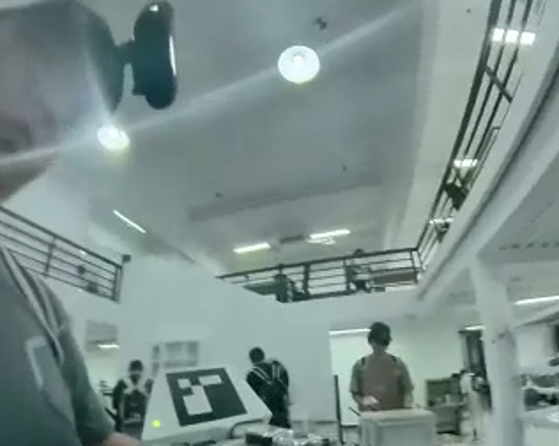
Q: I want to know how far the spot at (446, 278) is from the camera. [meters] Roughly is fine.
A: 3.38
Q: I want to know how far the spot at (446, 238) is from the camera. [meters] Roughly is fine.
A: 3.08
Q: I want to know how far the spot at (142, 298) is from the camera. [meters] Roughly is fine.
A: 4.62
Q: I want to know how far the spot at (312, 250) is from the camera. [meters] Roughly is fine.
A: 8.97
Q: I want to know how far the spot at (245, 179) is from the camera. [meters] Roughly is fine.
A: 6.08
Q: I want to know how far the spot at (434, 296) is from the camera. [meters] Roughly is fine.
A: 3.98
